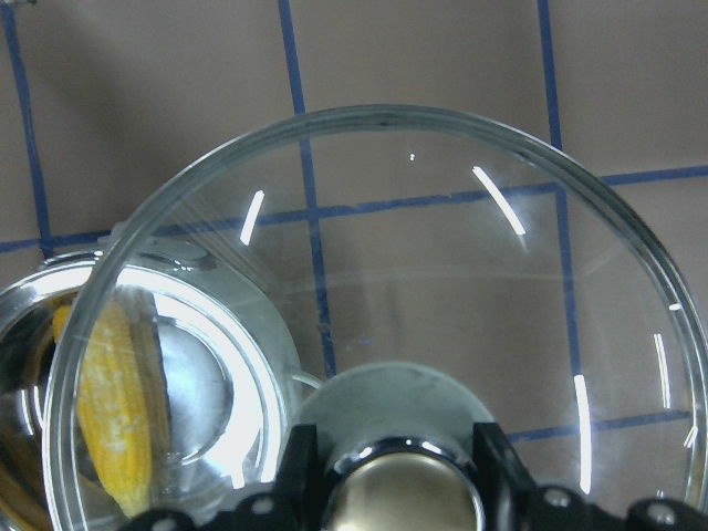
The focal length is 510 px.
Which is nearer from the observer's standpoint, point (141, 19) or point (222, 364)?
point (222, 364)

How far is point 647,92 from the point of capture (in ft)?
1.582

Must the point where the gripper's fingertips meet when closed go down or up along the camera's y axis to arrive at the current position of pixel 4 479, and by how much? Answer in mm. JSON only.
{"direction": "down", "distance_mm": 104}

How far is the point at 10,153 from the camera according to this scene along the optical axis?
0.455 metres

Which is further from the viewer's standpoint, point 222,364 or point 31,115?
point 31,115

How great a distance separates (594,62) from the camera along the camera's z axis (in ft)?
1.566

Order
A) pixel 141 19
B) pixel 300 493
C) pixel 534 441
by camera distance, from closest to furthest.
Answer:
1. pixel 300 493
2. pixel 141 19
3. pixel 534 441

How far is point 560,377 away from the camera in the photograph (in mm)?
499

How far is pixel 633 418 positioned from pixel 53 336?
0.530m

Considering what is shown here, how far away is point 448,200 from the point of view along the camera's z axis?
475mm

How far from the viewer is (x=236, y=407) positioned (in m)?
0.393

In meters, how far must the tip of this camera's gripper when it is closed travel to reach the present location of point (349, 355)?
0.326

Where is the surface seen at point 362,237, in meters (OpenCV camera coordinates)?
(0.005, -0.026, 0.477)

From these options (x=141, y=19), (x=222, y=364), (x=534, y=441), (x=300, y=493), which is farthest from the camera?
(x=534, y=441)

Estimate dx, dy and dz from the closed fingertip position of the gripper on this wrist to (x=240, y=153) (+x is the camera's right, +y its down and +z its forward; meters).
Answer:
(-0.053, -0.098, 0.023)

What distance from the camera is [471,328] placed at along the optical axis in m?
0.490

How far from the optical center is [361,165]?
1.548ft

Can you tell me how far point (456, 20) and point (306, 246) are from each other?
0.246 metres

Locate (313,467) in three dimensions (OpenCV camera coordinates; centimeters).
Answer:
(-1.2, 5.5, 14.0)

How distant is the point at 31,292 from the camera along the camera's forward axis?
34.4 cm

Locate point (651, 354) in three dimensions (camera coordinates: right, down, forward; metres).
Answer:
(0.284, 0.086, 0.495)

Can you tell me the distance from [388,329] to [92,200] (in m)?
0.294

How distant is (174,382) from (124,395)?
0.142 feet

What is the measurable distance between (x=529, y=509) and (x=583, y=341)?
1.413 ft

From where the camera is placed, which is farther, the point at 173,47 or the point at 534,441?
the point at 534,441

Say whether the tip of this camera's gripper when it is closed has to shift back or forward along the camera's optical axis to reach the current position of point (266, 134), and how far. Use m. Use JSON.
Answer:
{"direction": "forward", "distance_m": 0.023}

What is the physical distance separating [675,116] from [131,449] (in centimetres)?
54.5
